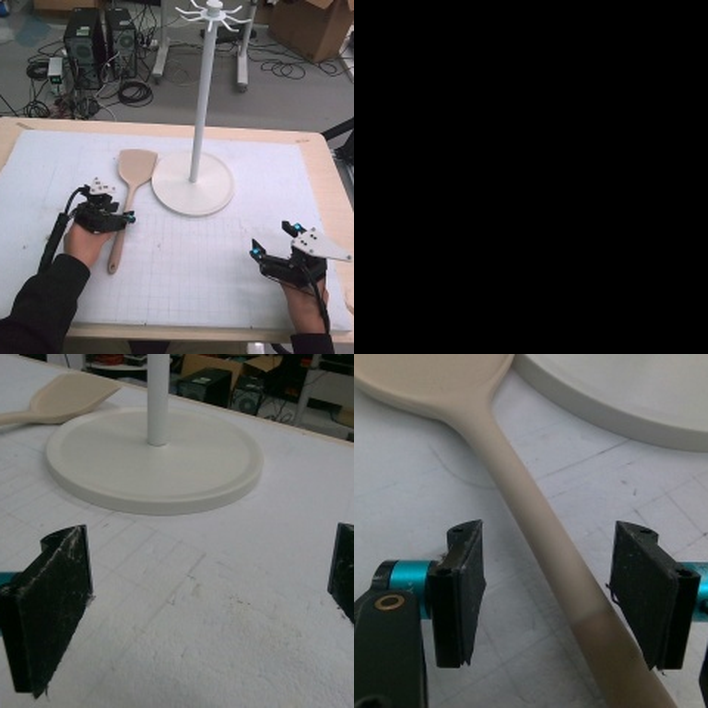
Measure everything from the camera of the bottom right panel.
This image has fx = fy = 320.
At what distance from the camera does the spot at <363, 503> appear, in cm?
12.2 centimetres.
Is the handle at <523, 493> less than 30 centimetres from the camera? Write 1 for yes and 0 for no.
1
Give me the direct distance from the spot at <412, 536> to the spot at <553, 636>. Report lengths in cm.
6.3 centimetres.
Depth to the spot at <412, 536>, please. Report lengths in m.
0.118 metres.
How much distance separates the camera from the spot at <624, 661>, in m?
0.081 metres.
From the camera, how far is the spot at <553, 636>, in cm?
10.9 centimetres.
